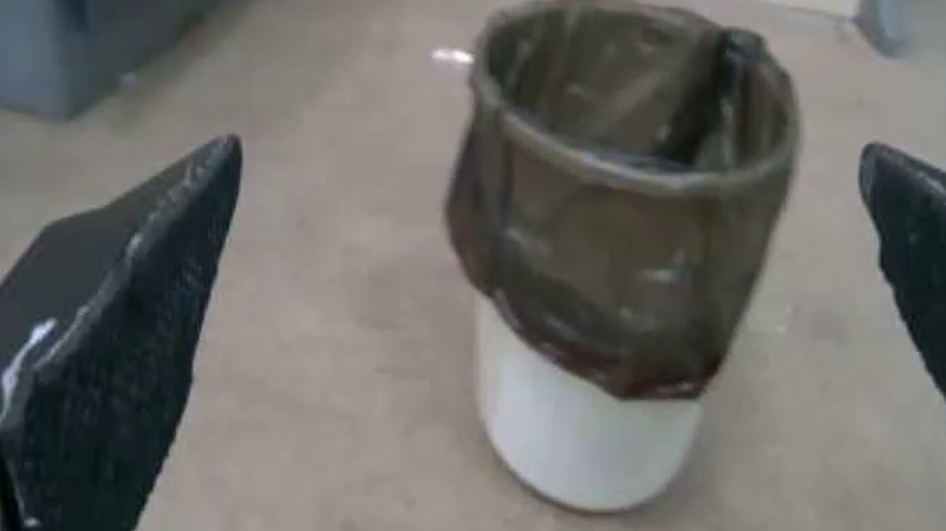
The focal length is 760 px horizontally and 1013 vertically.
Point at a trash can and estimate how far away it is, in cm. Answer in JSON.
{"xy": [631, 299], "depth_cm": 49.1}
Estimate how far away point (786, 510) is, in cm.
59.6
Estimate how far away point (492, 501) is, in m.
0.57
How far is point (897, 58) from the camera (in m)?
1.38
